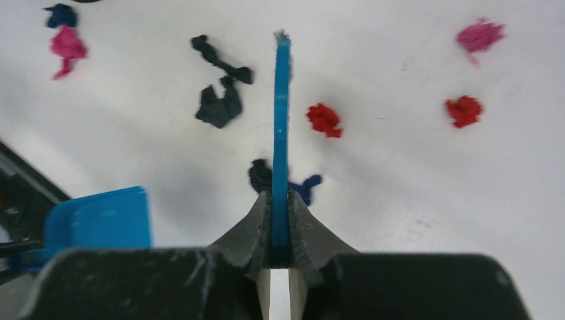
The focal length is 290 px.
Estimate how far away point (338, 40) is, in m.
0.37
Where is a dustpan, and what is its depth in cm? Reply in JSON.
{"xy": [100, 220], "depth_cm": 30.9}
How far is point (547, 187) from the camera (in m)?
0.31
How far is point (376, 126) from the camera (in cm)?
35.6
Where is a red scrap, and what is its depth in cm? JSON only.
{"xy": [322, 116], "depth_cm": 35.2}
